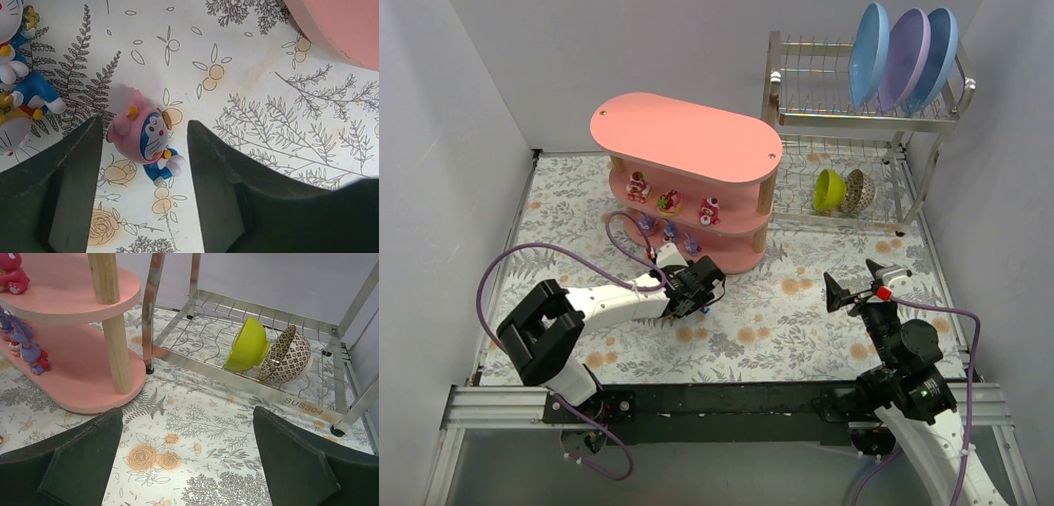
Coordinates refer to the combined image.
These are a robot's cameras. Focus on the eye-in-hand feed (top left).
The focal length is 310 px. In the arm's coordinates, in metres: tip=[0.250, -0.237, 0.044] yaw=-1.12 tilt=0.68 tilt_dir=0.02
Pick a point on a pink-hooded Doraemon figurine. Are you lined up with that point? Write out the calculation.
Pink-hooded Doraemon figurine: at (151, 138)
Where the gripper would land, going straight down: (143, 126)
Error right in the image ≈ 0.003 m
Error up in the image ≈ -0.005 m
Image right, in the arm's axes = (cos(yaw), sin(yaw)) = (cos(-1.12), sin(-1.12)) = (0.436, -0.900)
Image up, in the arm's axes = (-sin(yaw), cos(yaw)) = (0.900, 0.436)
Move = error right × image right + error up × image up = 0.003 × (0.436, -0.900) + (-0.005) × (0.900, 0.436) = (-0.003, -0.005) m
New position = tip + move = (0.250, -0.237) + (-0.003, -0.005) = (0.247, -0.242) m
Distance to move = √((-0.003)² + (-0.005)²) = 0.006 m
Lined up (within 0.02 m)? 0.006 < 0.02, so yes
